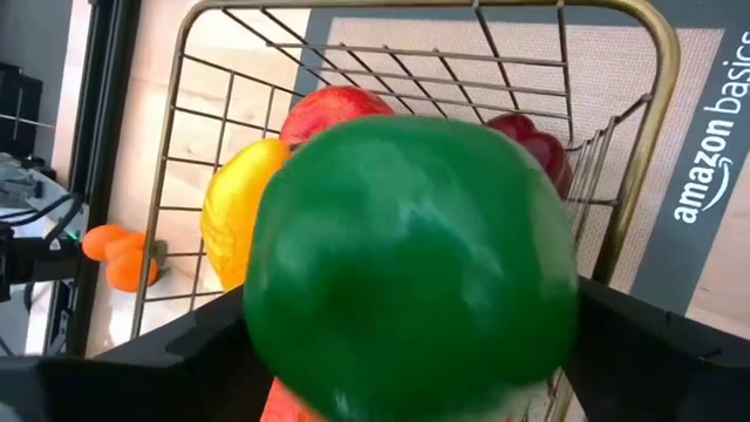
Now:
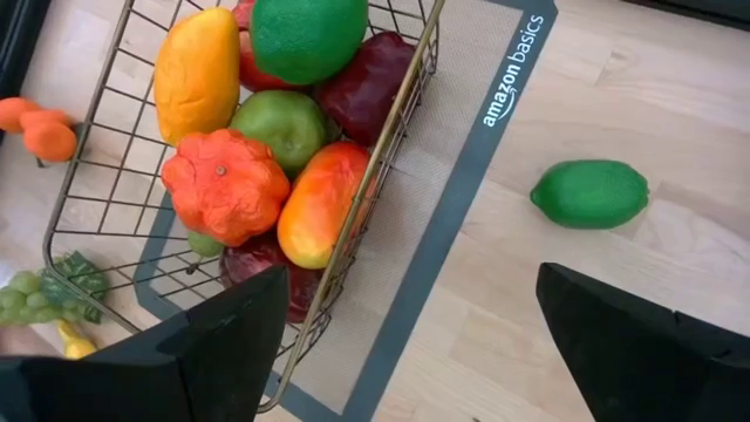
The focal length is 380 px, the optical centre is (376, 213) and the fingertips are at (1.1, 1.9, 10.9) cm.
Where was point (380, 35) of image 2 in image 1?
[496, 123]
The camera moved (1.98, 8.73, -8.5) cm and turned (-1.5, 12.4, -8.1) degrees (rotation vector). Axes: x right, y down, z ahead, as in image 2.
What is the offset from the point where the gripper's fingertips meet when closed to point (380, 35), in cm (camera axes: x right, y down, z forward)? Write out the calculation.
In image 1: (496, 123)
Lens distortion: small
Corrected for the turn = (496, 123) rotated by (1.5, -12.4, 8.1) degrees = (422, 128)
Parallax in y = 128 − 35 = 93 px
Pixels from centre = 128 − 213 = -85 px
Depth = (focal length × move down − pixels from centre × move ahead) / parallax = (380 × 8.73 − (-85) × (-8.5)) / 93 = (3317.4 − 722.5) / 93 = 2594.9 / 93 = 27.9 cm
Right of the camera = (x − centre x) × depth / focal length = (380 − 376) × 27.9 / 380 = 0.3 cm
Down from the camera = (y − centre y) × depth / focal length = (35 − 213) × 27.9 / 380 = -13.1 cm
From the fingertips = (right, down, depth) − fingertips = (0.3, -13.1, 27.9) − (1.1, 1.9, 10.9) = (-0.8, -15.0, 17.0) cm
If I closed now, would that point be between the fingertips? no
